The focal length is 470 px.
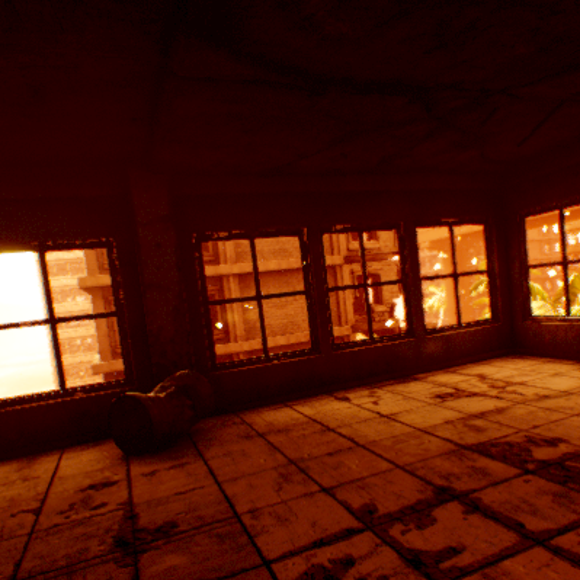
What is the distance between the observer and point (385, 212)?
19.7ft

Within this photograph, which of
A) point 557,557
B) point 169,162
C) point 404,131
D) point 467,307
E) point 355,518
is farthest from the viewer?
point 467,307

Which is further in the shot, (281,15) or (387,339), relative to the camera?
(387,339)

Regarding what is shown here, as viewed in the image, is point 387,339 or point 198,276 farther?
point 387,339

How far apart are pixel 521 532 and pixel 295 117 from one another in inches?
120

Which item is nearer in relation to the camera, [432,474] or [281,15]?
[281,15]

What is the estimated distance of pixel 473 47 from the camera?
3005mm

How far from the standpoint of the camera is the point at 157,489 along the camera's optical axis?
10.3 ft

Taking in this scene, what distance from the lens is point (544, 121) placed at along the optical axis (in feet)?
13.7

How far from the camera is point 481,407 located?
13.4 feet

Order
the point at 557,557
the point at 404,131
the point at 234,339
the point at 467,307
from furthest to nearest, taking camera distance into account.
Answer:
the point at 467,307 → the point at 234,339 → the point at 404,131 → the point at 557,557

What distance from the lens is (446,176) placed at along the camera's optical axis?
20.4 ft

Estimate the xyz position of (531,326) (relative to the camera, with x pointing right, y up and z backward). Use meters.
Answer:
(3.40, -0.53, -6.32)

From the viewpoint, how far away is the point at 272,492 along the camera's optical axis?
285 centimetres

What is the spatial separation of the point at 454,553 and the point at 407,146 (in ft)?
12.5

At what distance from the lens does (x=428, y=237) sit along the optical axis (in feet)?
209

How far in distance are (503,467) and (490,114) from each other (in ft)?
9.66

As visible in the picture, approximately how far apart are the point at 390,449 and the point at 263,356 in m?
2.41

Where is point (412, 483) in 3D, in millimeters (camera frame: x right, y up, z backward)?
(748, -1187, -2706)

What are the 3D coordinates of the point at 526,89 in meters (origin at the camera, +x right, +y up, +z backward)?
(1.84, 1.54, -3.65)

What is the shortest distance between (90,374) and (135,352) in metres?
63.3

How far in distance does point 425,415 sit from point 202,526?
233cm

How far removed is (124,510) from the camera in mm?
2868
